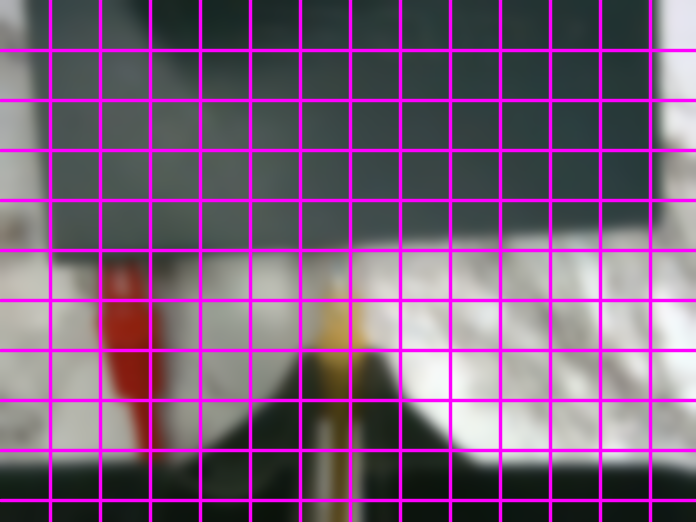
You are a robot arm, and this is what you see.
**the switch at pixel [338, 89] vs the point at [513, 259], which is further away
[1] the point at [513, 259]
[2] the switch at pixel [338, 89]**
[1]

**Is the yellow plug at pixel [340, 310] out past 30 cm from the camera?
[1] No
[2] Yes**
[1]

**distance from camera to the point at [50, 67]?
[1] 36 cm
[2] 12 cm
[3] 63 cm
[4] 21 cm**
[2]

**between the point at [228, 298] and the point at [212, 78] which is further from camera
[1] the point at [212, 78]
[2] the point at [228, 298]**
[2]

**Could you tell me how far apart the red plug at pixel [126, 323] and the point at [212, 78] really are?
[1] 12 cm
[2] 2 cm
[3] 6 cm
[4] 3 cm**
[3]

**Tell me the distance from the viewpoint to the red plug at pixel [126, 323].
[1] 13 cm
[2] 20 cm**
[1]

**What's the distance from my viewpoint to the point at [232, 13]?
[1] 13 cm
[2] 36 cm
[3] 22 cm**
[1]

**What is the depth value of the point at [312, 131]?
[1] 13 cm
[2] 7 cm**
[1]

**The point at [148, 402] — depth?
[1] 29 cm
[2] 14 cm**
[2]

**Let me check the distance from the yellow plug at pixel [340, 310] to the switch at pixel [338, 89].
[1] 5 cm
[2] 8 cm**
[1]

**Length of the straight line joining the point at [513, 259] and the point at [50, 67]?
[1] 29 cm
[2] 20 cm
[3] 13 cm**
[3]

